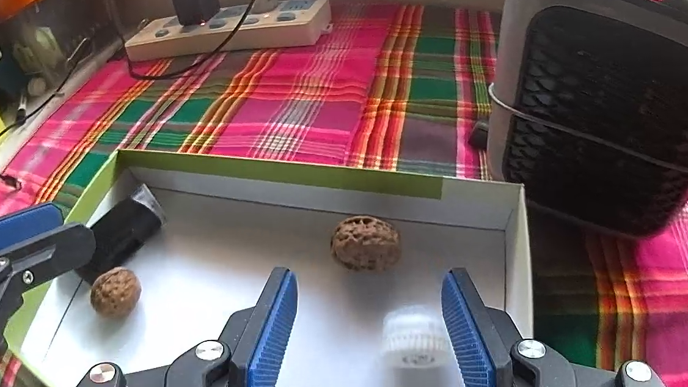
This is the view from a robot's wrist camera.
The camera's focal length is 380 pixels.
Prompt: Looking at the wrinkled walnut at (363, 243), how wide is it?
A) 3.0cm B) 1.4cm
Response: A

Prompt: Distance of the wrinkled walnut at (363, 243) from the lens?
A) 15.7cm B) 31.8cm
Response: A

